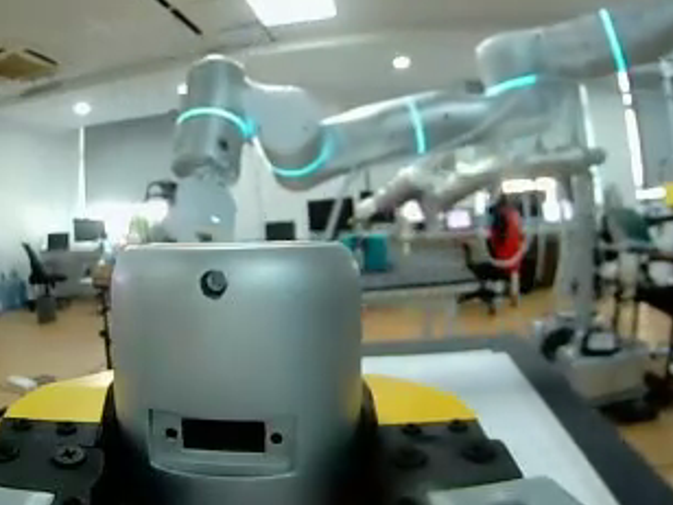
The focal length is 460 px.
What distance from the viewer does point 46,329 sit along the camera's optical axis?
3866 mm

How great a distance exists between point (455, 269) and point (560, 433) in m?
1.52

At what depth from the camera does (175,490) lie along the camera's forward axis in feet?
0.24

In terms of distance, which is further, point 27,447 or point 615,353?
point 615,353

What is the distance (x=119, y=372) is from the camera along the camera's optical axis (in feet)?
0.26

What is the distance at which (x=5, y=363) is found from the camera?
2.71 meters

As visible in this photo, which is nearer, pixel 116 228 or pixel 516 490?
pixel 516 490

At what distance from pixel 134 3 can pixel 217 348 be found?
3.51 meters

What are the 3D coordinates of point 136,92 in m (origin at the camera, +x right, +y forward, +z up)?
(-2.160, 4.494, 1.723)

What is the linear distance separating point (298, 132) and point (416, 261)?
1804 mm

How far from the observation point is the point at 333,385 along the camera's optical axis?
8.3 cm

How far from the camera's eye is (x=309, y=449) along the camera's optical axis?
0.08 meters

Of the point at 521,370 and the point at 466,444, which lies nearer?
the point at 466,444

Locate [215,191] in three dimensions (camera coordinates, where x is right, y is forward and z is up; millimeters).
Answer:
(-153, 570, 77)

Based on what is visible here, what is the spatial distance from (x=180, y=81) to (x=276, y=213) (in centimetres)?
175.6

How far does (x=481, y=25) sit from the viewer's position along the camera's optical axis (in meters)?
3.81

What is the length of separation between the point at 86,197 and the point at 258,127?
5.35 m

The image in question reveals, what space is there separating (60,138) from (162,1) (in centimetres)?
322.0

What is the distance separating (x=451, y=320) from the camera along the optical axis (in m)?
1.68

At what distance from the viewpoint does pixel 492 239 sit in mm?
4299

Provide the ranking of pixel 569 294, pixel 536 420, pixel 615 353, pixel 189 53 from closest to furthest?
pixel 536 420, pixel 615 353, pixel 569 294, pixel 189 53

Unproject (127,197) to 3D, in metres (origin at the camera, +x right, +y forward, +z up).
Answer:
(-2.453, 5.055, 0.609)

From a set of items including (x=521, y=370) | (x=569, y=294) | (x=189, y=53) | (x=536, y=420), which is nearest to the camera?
(x=536, y=420)
